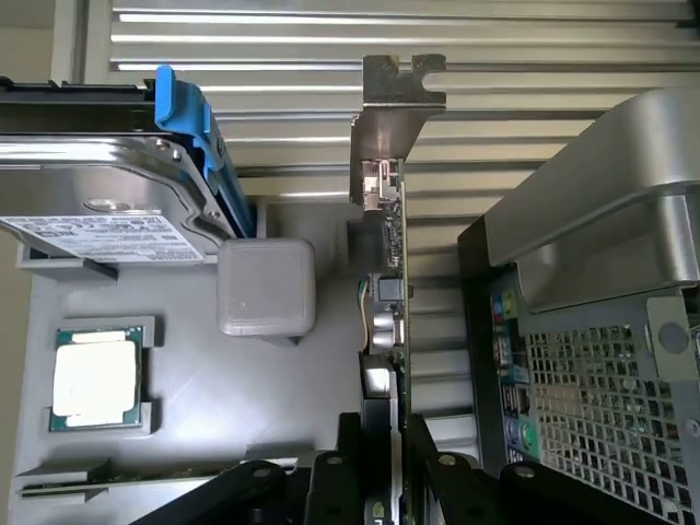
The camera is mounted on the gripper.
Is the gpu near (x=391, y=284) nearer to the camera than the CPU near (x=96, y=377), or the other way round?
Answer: the gpu
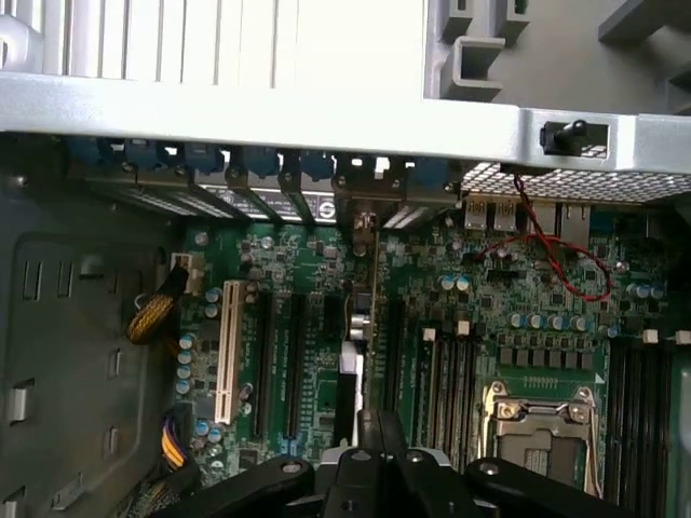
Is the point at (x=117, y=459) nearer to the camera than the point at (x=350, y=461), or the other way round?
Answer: the point at (x=350, y=461)
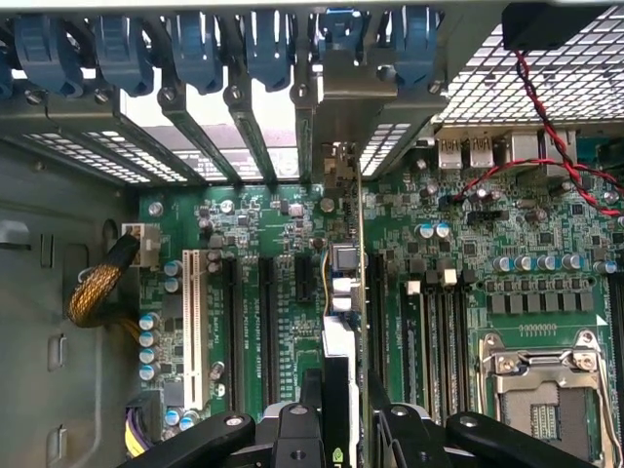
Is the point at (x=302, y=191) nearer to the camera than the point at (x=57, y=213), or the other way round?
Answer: the point at (x=57, y=213)
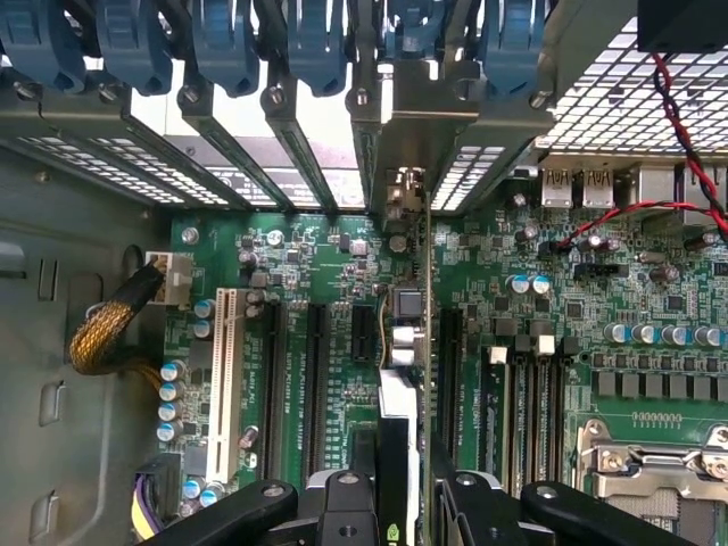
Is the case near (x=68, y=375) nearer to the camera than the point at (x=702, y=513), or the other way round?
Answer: the case near (x=68, y=375)
